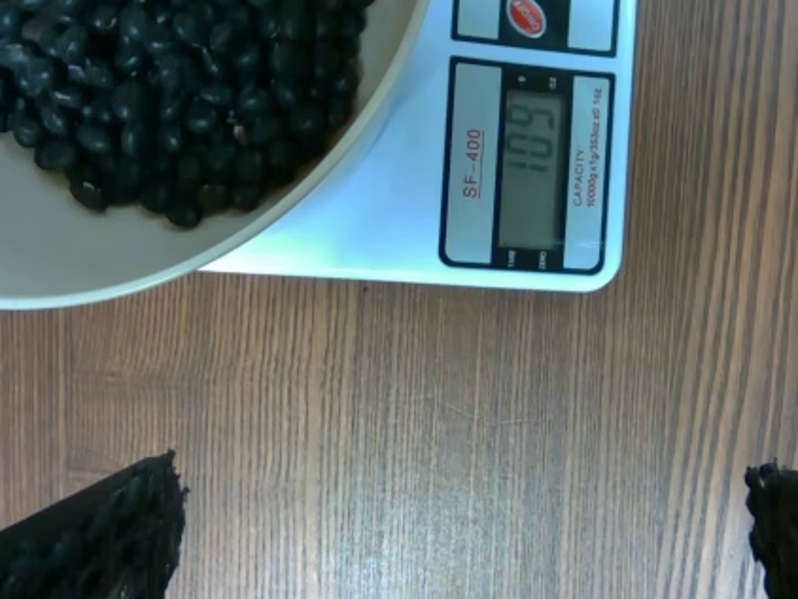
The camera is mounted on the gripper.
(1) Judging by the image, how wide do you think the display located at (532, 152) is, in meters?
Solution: ~0.020 m
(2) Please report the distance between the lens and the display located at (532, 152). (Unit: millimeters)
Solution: ~202 mm
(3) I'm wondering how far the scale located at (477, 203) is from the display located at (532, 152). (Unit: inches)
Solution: ~1.0 in
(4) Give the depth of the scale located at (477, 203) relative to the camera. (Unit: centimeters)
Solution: ~20.0 cm
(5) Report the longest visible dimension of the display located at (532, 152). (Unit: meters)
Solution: ~0.051 m
